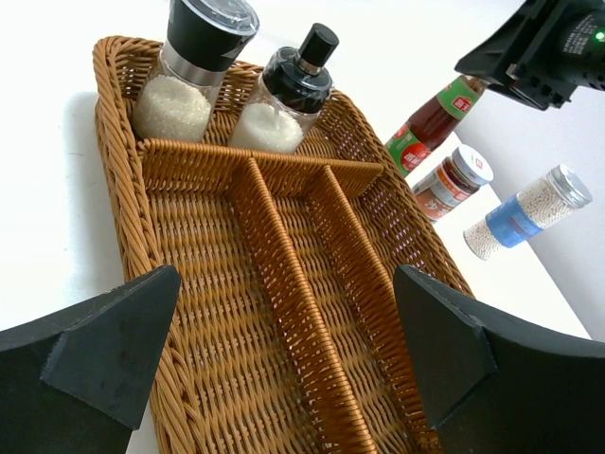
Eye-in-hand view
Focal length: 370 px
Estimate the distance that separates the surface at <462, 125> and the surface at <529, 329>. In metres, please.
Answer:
0.877
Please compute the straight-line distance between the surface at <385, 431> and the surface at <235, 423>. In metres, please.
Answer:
0.123
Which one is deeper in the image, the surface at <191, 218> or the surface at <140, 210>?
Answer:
surface at <191, 218>
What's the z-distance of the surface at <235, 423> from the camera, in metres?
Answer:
0.230
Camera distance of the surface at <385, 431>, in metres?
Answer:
0.280
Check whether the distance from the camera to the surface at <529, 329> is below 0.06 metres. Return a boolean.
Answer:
false
